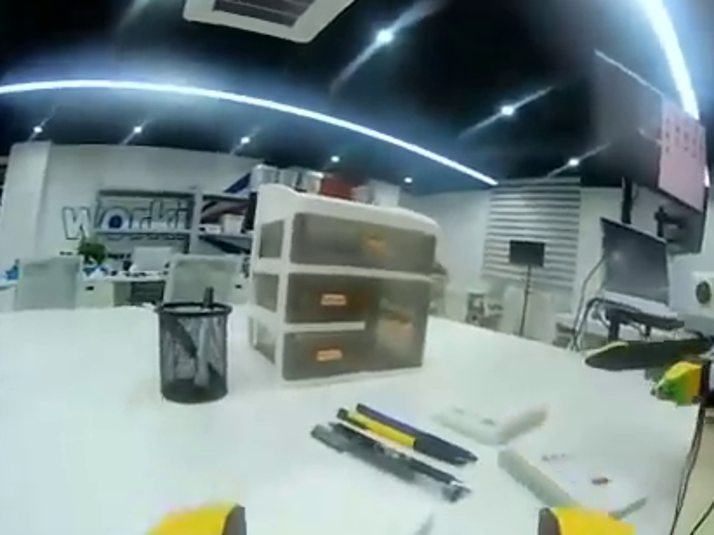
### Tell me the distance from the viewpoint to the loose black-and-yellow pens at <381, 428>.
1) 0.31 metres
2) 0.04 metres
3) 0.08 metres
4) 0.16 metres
1

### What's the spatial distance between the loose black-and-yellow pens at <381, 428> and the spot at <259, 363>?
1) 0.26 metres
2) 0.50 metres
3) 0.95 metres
1

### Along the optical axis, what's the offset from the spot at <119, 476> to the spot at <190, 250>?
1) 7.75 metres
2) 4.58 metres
2

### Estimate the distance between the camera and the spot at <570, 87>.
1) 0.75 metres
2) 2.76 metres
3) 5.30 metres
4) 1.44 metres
2

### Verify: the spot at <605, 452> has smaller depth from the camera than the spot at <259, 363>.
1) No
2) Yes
2

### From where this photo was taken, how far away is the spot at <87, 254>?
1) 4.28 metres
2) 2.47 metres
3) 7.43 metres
2

